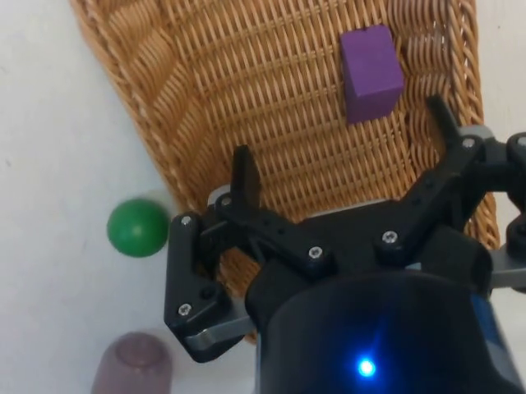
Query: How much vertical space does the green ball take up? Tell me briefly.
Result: As it sits, the green ball is 41 mm tall.
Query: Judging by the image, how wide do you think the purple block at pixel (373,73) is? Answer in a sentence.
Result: Width-wise, the purple block at pixel (373,73) comes in at 34 mm.
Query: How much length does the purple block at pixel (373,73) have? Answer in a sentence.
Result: The real-world length of the purple block at pixel (373,73) comes to approximately 56 mm.
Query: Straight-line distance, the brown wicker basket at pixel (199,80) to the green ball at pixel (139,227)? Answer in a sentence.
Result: The Euclidean distance from the brown wicker basket at pixel (199,80) to the green ball at pixel (139,227) measures 110 mm.
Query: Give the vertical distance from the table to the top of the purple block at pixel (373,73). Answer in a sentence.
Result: Measured up from the table, the highest point of the purple block at pixel (373,73) is at 45 mm.
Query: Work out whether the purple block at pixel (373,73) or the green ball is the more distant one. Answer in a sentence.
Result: Comparing how far the purple block at pixel (373,73) and the green ball are from the camera, the farther is the green ball.
